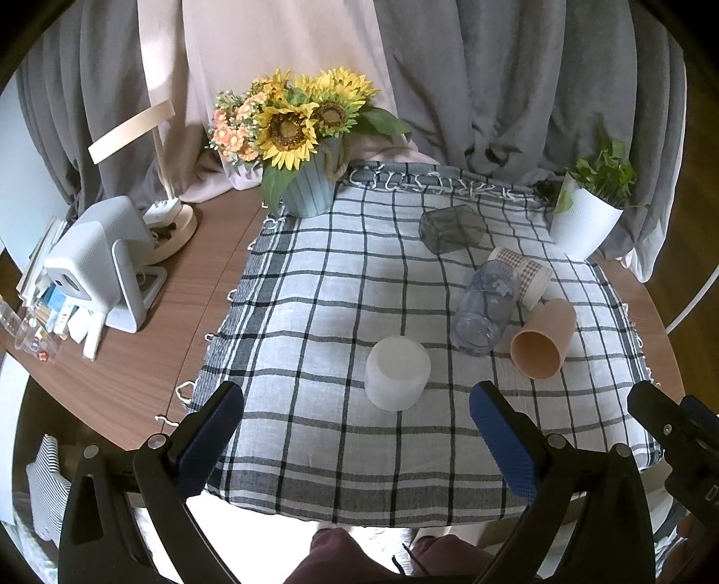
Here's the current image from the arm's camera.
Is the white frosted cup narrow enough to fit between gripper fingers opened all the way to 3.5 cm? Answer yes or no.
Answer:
no
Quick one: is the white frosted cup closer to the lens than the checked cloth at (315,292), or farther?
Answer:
closer
